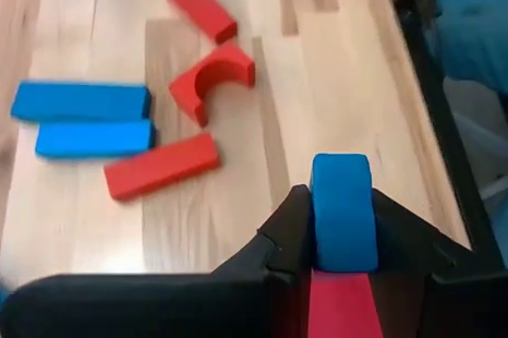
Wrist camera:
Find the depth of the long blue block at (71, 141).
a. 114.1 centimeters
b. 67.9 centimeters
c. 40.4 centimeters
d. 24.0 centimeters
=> d
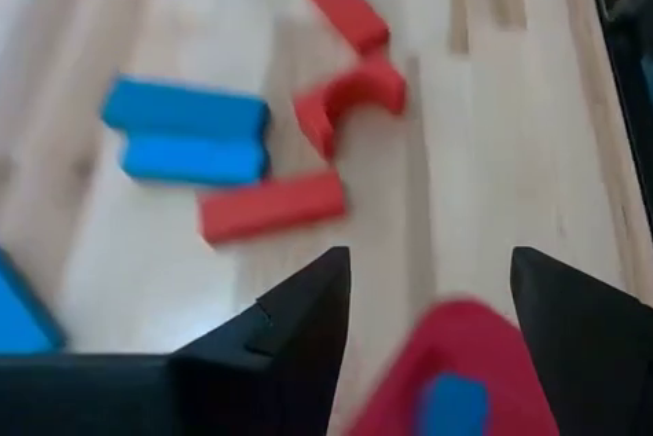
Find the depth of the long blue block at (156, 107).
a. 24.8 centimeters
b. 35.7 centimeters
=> a
